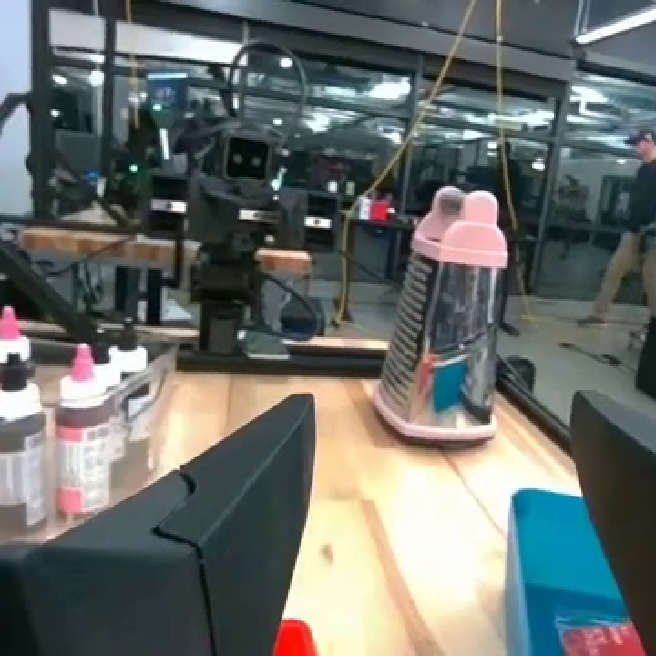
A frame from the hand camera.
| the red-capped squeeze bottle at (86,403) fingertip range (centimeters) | 36 |
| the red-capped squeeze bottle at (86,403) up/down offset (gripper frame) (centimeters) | down by 13 |
